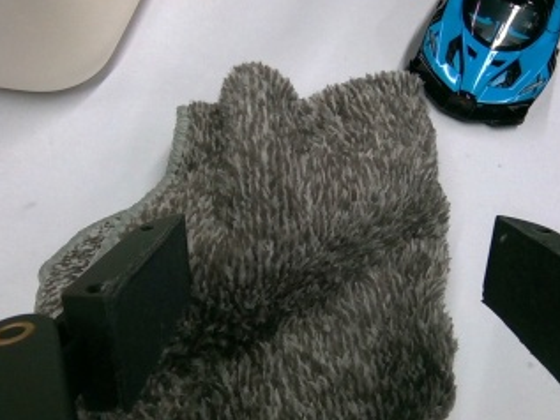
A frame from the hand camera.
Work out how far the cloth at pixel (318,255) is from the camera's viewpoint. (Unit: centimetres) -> It's 11.2 cm away.
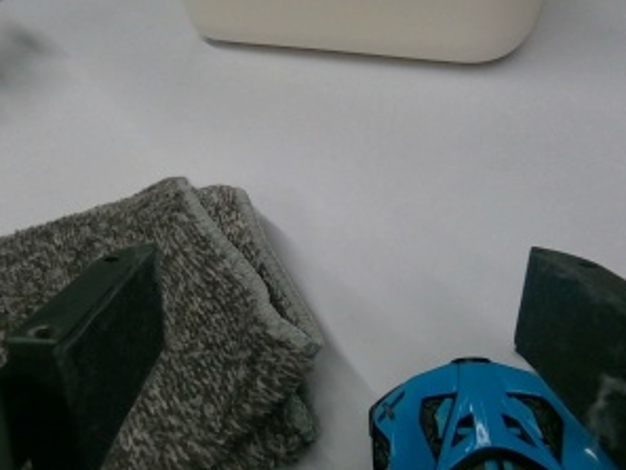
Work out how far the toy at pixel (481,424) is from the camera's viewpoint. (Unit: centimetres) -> It's 12.9 cm away.
